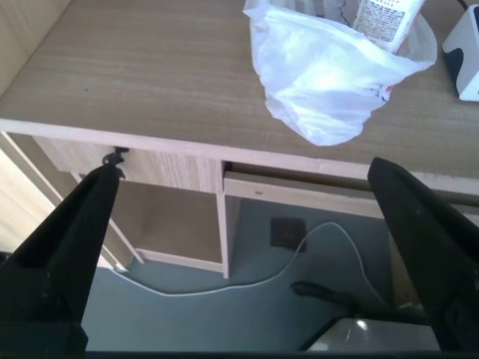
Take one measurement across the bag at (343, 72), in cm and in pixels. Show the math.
True span: about 17.2 cm
Edge pixels: (256, 72), (416, 72)
Span in the image = 416 - 256 = 160 px
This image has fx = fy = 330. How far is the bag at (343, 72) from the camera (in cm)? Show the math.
Distance = focal length * true span / span in the image = 330 * 17.2 / 160 = 35.5 cm
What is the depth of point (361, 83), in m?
0.341
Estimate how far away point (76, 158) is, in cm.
51.1
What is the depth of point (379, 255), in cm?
102.5
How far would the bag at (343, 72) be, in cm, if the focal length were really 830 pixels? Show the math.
Distance = focal length * true span / span in the image = 830 * 17.2 / 160 = 89.2 cm
